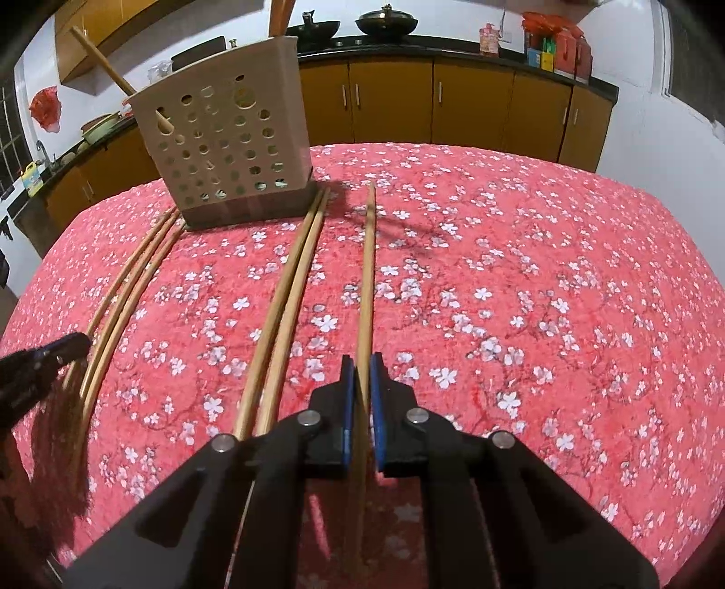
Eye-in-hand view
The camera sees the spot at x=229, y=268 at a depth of 18.1 cm.
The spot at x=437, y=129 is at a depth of 114.0 cm.
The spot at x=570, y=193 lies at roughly 23.9 cm from the camera.
